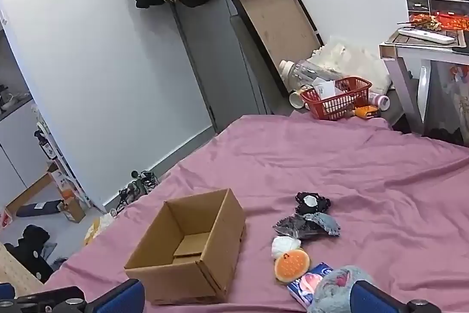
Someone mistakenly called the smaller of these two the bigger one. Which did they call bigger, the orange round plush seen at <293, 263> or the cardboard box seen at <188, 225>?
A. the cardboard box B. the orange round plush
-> B
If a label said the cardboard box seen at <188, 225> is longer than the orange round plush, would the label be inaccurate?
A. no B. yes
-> A
